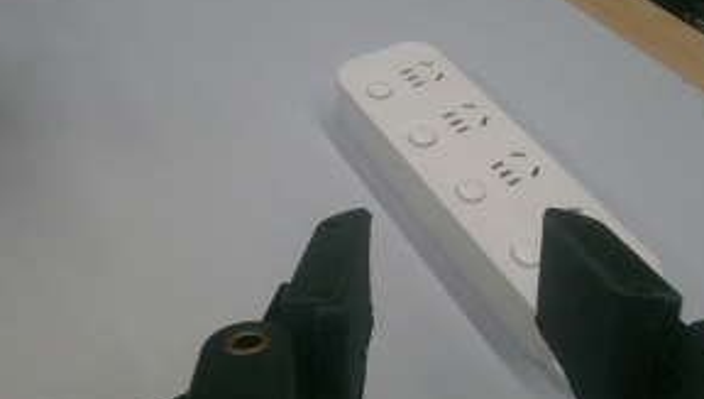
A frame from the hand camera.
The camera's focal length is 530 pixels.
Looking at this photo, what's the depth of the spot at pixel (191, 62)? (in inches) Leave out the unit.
14.2
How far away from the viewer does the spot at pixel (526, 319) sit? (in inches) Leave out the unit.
8.7
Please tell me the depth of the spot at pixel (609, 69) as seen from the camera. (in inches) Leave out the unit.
14.3
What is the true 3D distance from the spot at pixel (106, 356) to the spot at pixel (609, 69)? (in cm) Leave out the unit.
35.2
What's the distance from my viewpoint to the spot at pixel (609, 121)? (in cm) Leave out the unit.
32.9
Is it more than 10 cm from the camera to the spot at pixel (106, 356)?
Yes.
